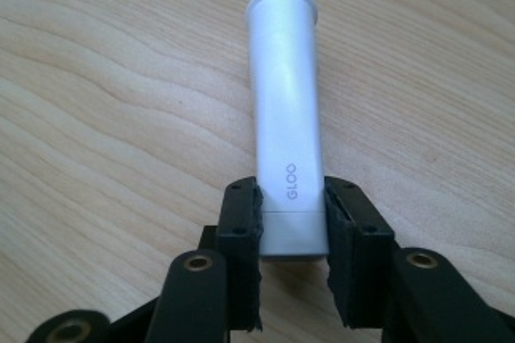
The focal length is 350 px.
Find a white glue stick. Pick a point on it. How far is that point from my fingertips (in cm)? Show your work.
Where the fingertips would meet: at (289, 201), depth ≈ 11.2 cm
White glue stick: at (286, 110), depth ≈ 9.3 cm
Forward = object depth − fingertip depth = 9.3 − 11.2 = -1.9 cm
Right of the fingertips ≈ -0.2 cm
Down from the fingertips ≈ -2.5 cm
Distance = √(forward² + right² + down²) = √((-1.9)² + (-0.2)² + (-2.5)²) = 3.1 cm
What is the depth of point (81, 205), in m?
0.12
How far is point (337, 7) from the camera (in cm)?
15.8
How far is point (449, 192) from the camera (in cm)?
12.7
